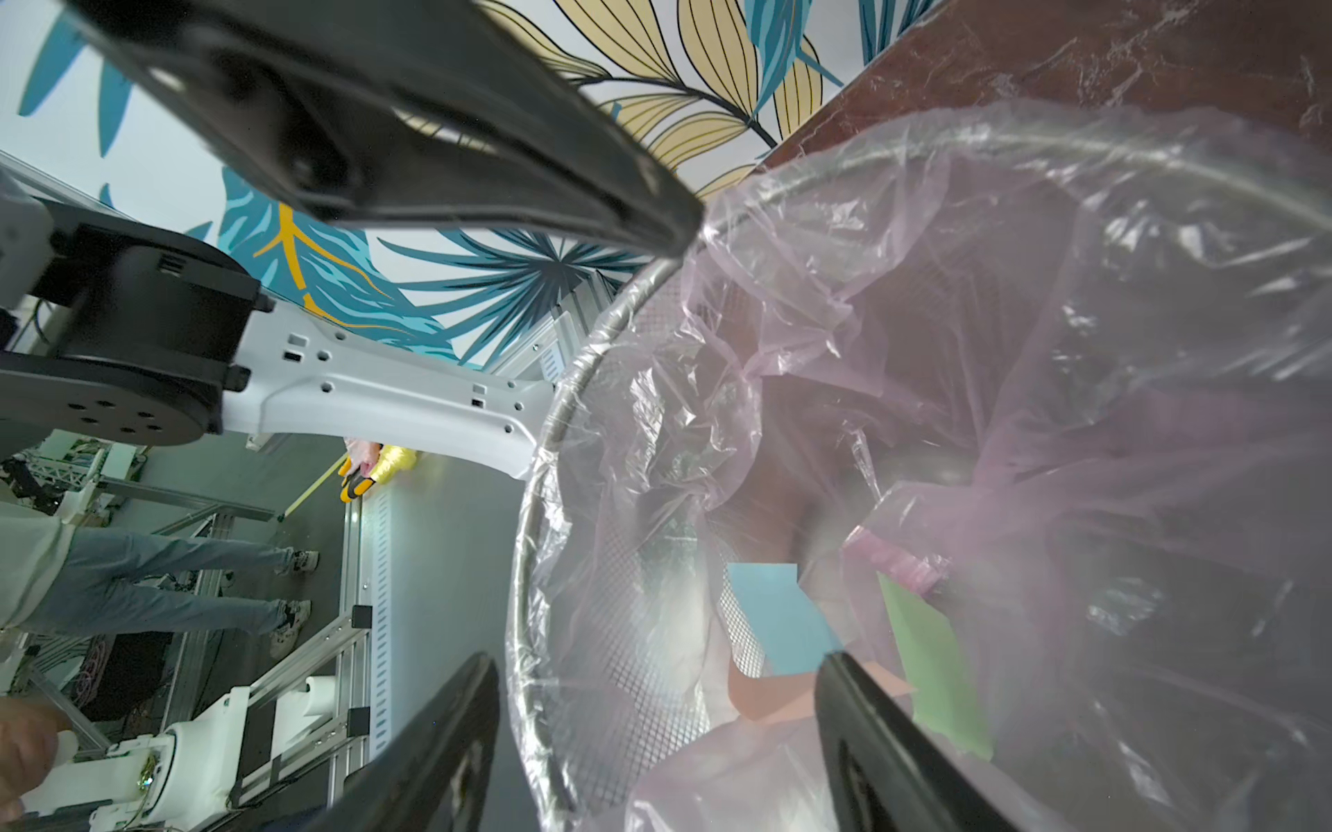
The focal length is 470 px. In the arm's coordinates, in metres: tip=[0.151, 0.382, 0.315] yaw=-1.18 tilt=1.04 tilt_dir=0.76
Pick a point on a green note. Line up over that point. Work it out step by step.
Green note: at (945, 703)
Going straight down, the gripper lands at: (880, 671)
Gap right in the image ≈ 0.043 m
Gap up in the image ≈ -0.010 m
Image right, in the arm's axes = (cos(yaw), sin(yaw)) = (cos(-1.18), sin(-1.18)) = (0.381, -0.925)
Image up, in the arm's axes = (-sin(yaw), cos(yaw)) = (0.925, 0.381)
Move = gap right × image right + gap up × image up = 0.043 × (0.381, -0.925) + (-0.010) × (0.925, 0.381) = (0.007, -0.044) m
New position = tip + move = (0.151, 0.382) + (0.007, -0.044) = (0.158, 0.338) m
Distance to move = √(0.007² + (-0.044)²) = 0.045 m
Lined up already (within 0.02 m)? 0.045 ≥ 0.02, so no
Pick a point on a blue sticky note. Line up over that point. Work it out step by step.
Blue sticky note: at (788, 625)
Going straight down, the gripper lands at: (880, 671)
Gap right in the image ≈ -0.032 m
Gap up in the image ≈ 0.022 m
Image right, in the arm's axes = (cos(yaw), sin(yaw)) = (cos(-1.18), sin(-1.18)) = (0.381, -0.925)
Image up, in the arm's axes = (-sin(yaw), cos(yaw)) = (0.925, 0.381)
Move = gap right × image right + gap up × image up = -0.032 × (0.381, -0.925) + 0.022 × (0.925, 0.381) = (0.008, 0.038) m
New position = tip + move = (0.151, 0.382) + (0.008, 0.038) = (0.159, 0.420) m
Distance to move = √(0.008² + 0.038²) = 0.039 m
Lined up already (within 0.02 m)? 0.039 ≥ 0.02, so no
